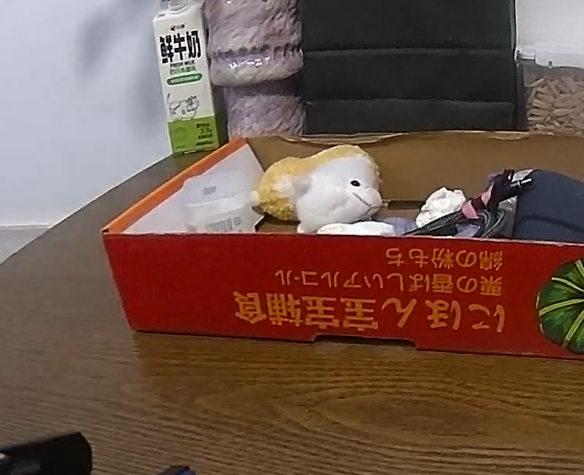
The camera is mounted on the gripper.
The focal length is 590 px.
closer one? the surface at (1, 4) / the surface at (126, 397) surface at (126, 397)
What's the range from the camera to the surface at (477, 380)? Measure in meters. 0.29
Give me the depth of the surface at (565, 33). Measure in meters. 0.68
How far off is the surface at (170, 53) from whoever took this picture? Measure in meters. 0.79
